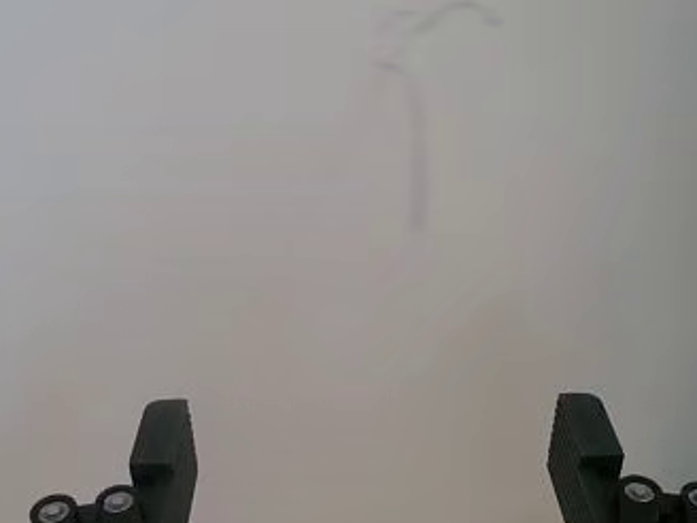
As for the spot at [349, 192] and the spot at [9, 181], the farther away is the spot at [349, 192].
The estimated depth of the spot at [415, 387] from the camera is 59.2 cm.
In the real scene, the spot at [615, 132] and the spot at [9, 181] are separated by 48.5 cm, point to point.
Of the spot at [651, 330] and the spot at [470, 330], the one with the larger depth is the spot at [651, 330].
